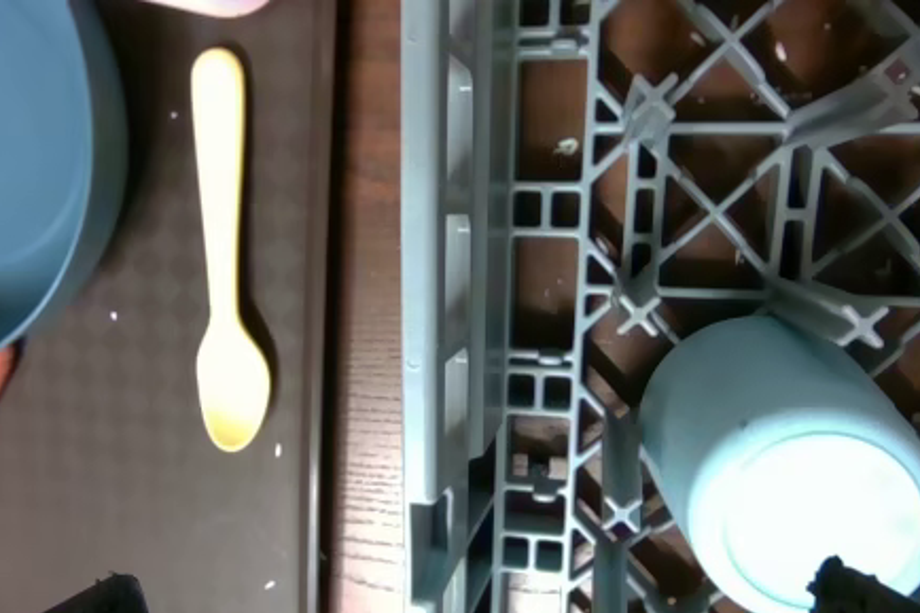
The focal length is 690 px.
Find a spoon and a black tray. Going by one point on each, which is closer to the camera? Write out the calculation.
Spoon: at (230, 363), depth ≈ 29.0 cm
Black tray: at (98, 491), depth ≈ 32.7 cm
Depths: 29.0 < 32.7
Closer: spoon
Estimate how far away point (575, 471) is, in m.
0.271
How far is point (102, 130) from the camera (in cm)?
24.7
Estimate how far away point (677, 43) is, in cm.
23.5
